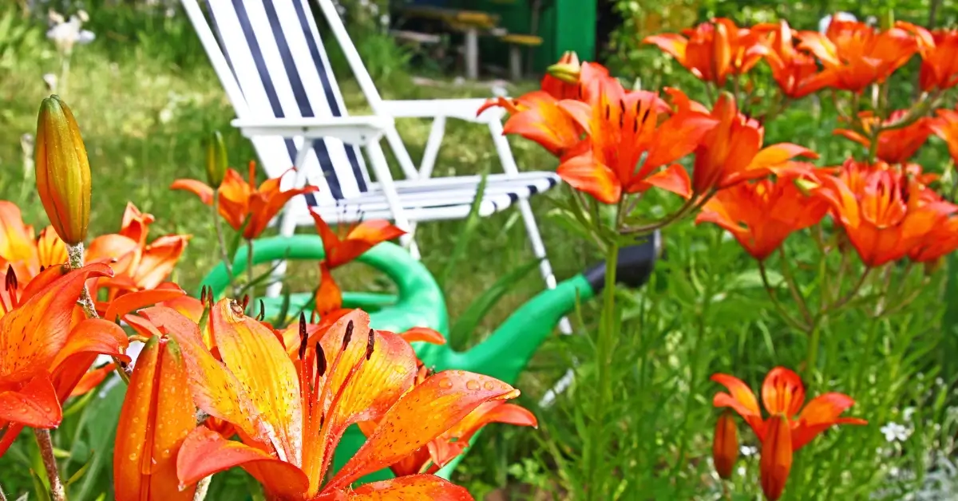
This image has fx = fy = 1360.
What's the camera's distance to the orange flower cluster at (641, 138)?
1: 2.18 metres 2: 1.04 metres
2
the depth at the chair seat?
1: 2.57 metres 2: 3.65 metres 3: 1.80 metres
1
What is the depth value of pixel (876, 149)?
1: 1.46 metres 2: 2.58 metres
1
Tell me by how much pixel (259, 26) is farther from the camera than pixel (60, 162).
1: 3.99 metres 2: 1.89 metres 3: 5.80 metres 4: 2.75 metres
2
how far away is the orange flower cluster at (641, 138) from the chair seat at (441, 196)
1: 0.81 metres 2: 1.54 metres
2
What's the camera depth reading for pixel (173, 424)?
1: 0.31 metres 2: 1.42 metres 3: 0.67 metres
3
